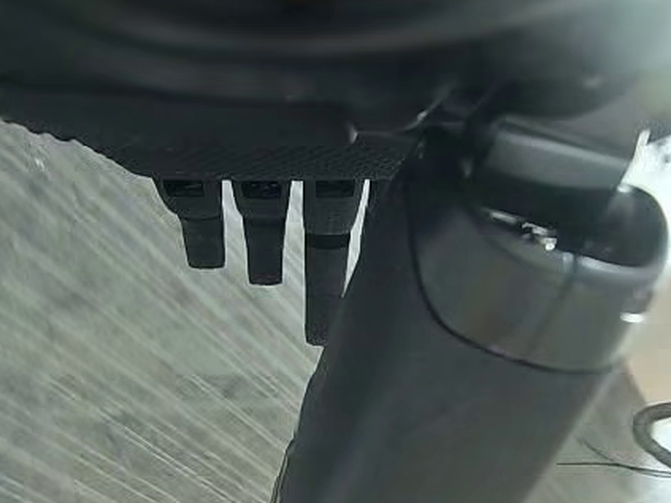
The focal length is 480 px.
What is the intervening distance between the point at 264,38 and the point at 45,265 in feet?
2.04

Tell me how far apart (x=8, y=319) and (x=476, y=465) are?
1.995 feet

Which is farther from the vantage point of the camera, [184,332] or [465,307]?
[184,332]

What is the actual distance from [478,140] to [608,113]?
1.6cm

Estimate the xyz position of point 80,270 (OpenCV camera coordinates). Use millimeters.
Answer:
(-330, 25, 597)

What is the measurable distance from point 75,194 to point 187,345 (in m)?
0.26

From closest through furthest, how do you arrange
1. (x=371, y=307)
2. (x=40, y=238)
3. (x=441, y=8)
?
1. (x=441, y=8)
2. (x=371, y=307)
3. (x=40, y=238)

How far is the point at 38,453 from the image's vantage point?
0.54 m

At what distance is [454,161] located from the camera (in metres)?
0.07

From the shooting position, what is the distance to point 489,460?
0.08 meters

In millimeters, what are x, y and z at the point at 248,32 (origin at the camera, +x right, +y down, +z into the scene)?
(-10, -25, 56)

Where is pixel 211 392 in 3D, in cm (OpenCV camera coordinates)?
(-19.0, 21.8, 71.8)

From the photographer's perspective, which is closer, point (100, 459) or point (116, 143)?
point (116, 143)

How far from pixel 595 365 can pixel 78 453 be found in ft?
2.15

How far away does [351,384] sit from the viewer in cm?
8.3

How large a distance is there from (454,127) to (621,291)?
0.104 feet

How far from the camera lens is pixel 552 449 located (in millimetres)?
79

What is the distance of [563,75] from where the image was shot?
0.06m

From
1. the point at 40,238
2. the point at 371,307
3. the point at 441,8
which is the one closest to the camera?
the point at 441,8

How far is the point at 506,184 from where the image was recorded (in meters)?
0.07

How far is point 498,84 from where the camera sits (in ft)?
0.21

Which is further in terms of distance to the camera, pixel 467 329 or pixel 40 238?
pixel 40 238

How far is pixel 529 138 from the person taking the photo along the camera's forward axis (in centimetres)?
6.6
